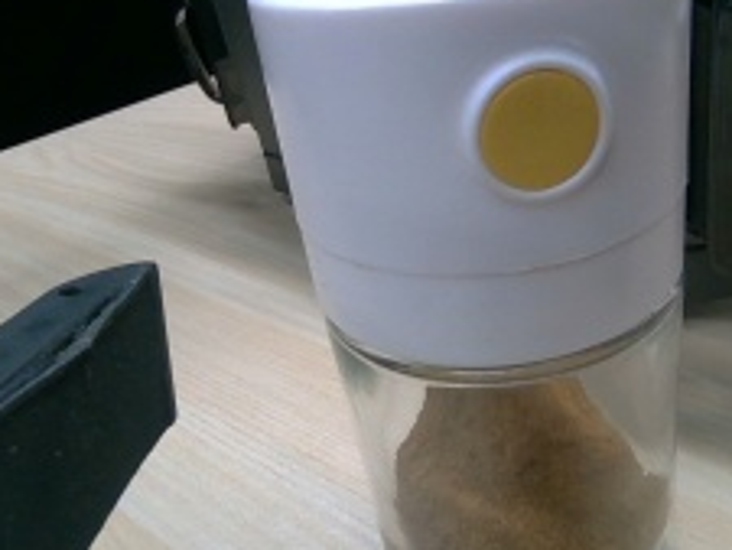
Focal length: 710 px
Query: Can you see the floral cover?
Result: No
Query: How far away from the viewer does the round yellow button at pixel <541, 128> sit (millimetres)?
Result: 76 millimeters
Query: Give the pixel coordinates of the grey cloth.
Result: No grey cloth visible
